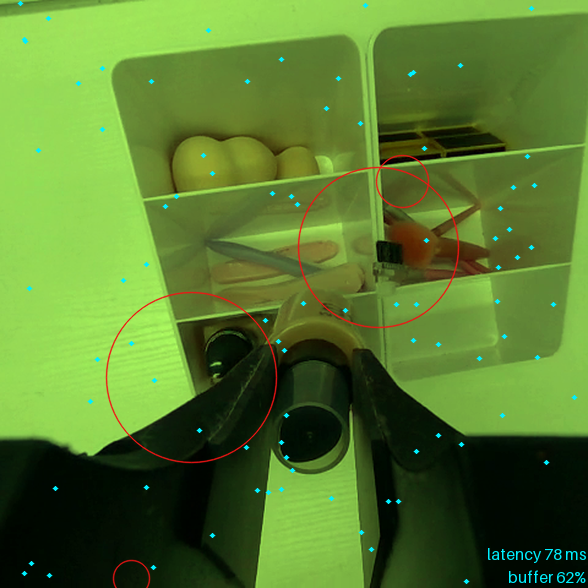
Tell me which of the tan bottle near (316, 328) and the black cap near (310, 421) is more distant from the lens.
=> My answer is the tan bottle.
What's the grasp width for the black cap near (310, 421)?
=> Something like 17 millimeters.
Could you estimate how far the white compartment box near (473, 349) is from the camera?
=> I'd say 312 millimeters.
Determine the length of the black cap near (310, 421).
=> It's 29 millimeters long.
